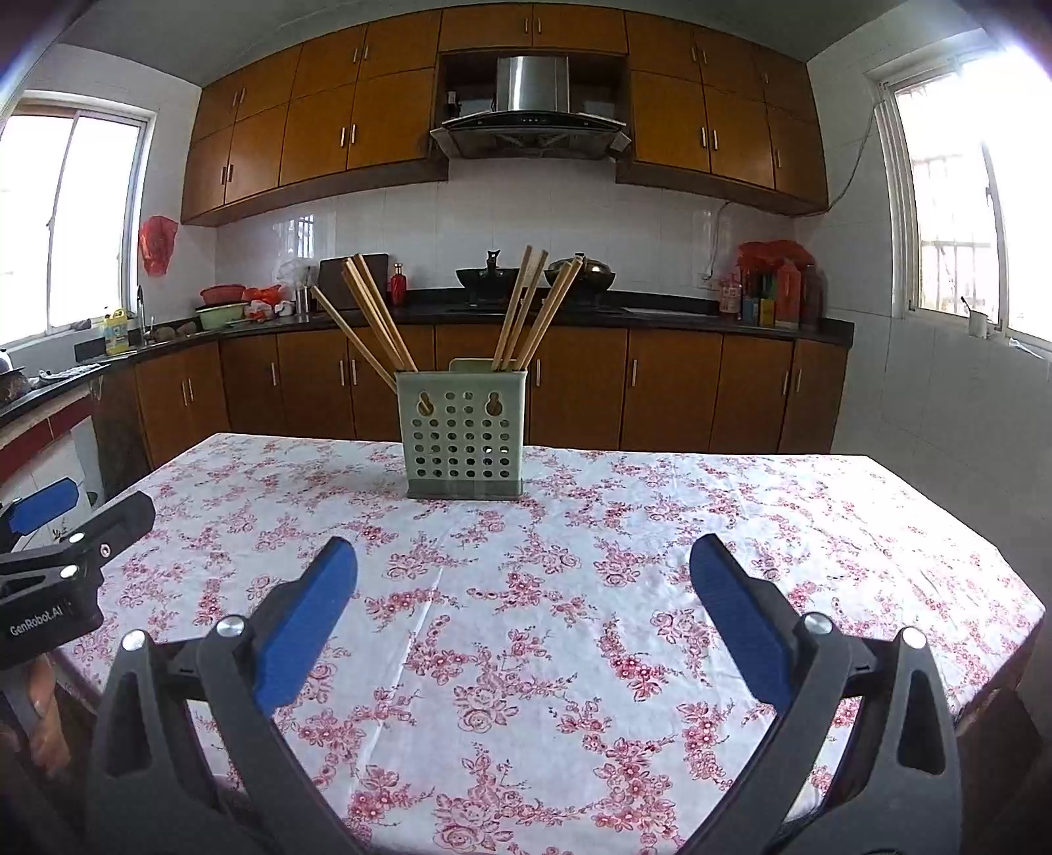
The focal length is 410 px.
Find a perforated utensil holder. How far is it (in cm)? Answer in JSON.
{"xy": [461, 417], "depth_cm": 39.9}
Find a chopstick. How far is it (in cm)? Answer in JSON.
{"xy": [517, 292], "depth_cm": 32.8}
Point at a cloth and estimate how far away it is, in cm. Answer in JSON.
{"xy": [524, 681], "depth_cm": 21.3}
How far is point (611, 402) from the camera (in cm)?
158.1
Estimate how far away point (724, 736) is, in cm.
16.0
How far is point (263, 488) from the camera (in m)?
0.421
